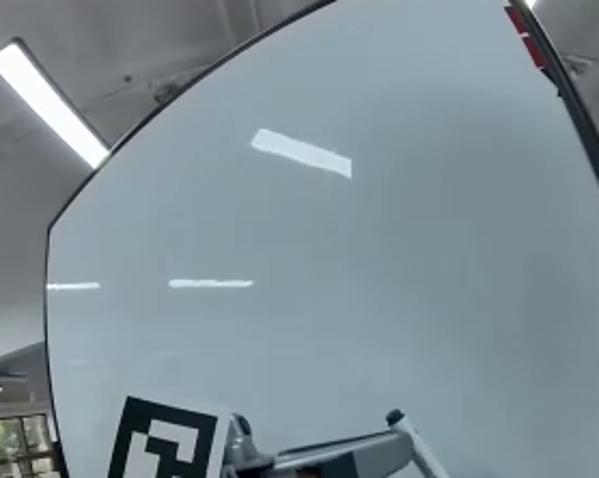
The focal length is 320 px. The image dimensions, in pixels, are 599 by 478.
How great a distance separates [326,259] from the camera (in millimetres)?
366

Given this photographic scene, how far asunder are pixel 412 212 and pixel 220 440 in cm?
26.4

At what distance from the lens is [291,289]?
383 millimetres

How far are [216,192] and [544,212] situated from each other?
0.422 meters

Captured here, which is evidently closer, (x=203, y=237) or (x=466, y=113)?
(x=466, y=113)

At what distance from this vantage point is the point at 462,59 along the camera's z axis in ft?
1.130

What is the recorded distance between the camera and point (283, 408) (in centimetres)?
35.5

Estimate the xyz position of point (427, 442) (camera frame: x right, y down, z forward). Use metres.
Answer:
(0.109, 0.193, 0.253)

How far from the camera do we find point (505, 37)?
0.323 m

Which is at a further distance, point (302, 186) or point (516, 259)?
point (302, 186)

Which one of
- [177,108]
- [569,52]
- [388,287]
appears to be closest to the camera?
[388,287]

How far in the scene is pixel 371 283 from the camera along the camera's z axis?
32.8cm

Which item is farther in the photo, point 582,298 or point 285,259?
point 285,259

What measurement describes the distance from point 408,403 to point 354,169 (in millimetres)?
262

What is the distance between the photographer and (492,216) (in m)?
0.275

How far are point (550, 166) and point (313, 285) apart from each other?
10.95 inches

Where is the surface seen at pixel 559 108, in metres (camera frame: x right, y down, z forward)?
(0.248, -0.155, 0.265)

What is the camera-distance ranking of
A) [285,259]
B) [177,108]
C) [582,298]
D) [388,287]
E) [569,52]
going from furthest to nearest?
[569,52], [177,108], [285,259], [388,287], [582,298]

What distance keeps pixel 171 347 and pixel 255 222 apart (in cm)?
22.5

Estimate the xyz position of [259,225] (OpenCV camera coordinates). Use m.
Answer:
(-0.049, -0.017, 0.436)

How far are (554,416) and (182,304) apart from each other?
0.491m

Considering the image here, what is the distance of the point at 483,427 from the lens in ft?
0.741

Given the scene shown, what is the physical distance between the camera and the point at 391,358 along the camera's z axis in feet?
0.970
